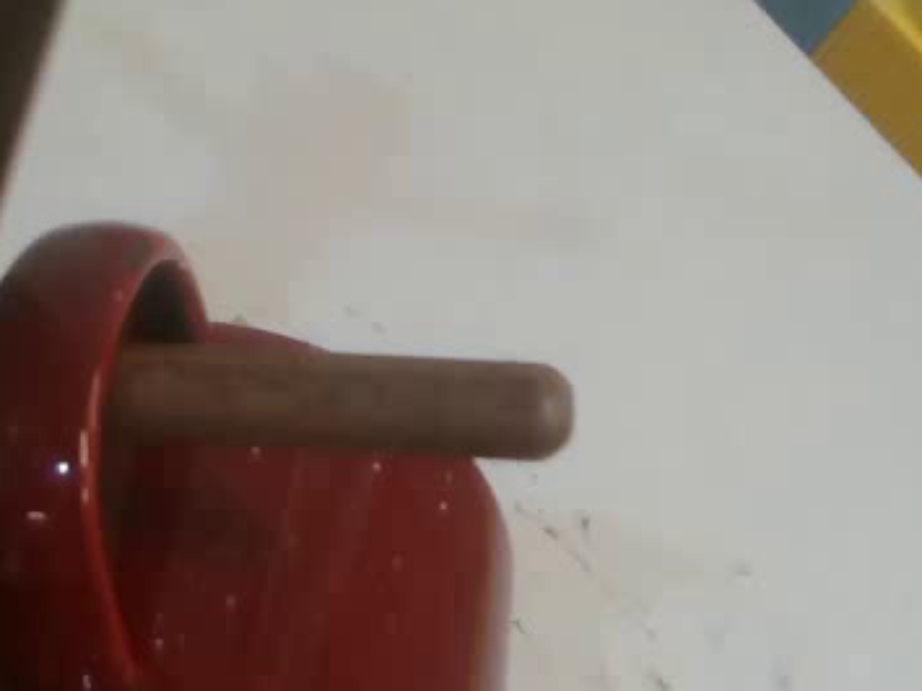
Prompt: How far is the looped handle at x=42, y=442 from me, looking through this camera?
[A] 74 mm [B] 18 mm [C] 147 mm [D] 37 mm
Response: C

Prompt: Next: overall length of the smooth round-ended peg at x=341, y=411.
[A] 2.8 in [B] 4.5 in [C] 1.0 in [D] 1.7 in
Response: D

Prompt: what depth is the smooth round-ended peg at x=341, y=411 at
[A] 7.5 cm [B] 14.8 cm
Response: B

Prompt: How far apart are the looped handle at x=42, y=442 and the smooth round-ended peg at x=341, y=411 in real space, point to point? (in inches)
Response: 1.1 in

